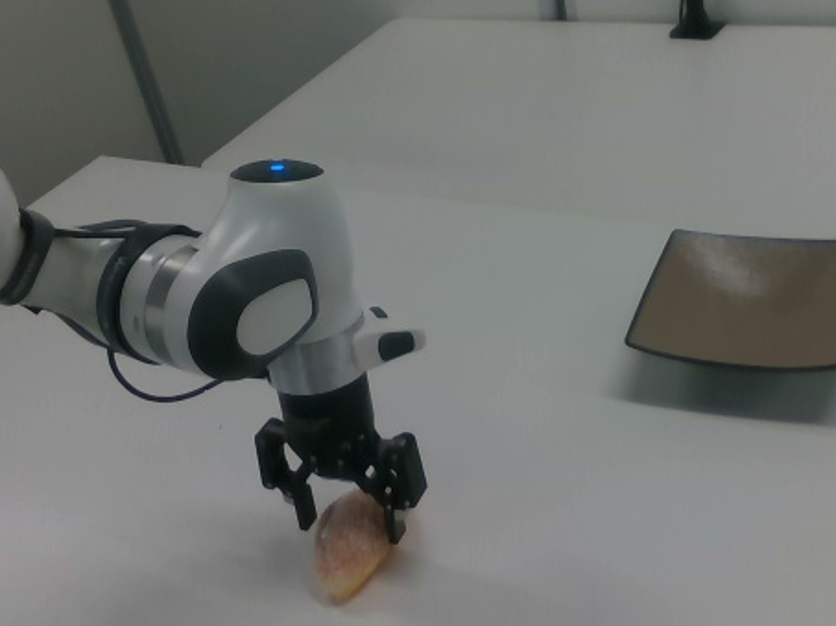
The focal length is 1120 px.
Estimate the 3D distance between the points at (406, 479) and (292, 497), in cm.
12.4
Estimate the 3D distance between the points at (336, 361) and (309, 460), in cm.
11.8
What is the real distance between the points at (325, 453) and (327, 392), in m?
0.07
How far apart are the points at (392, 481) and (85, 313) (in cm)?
29.7
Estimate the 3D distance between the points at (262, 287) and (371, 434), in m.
0.21
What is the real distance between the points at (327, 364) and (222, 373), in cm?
10.6
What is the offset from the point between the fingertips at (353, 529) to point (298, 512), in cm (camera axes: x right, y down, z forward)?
-4.9, -1.5, -0.1
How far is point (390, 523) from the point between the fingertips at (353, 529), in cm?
5.2
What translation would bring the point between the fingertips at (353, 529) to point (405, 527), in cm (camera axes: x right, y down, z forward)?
4.7, -0.9, -3.1
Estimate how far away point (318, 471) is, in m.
0.96
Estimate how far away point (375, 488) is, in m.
0.93
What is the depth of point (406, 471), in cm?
92.1
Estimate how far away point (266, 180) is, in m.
0.81
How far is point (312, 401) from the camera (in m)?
0.89
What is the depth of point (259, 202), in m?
0.80
